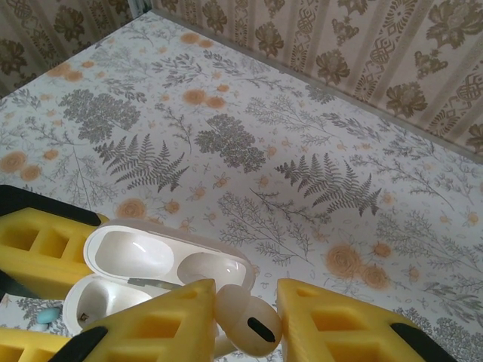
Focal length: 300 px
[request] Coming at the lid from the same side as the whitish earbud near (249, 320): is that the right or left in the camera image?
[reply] right
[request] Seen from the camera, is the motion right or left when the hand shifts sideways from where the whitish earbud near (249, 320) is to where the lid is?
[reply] left
